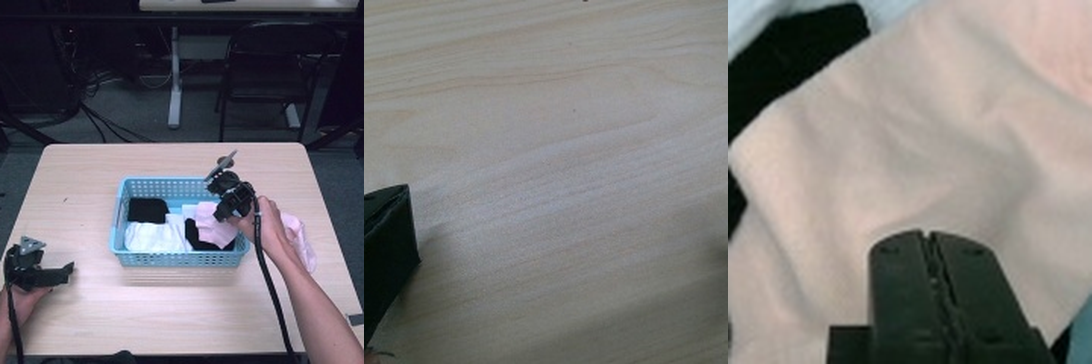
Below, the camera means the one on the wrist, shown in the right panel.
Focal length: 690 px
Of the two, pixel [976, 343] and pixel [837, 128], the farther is pixel [837, 128].
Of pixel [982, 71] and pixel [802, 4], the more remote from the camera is pixel [802, 4].
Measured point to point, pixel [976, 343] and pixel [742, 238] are 9 centimetres apart.
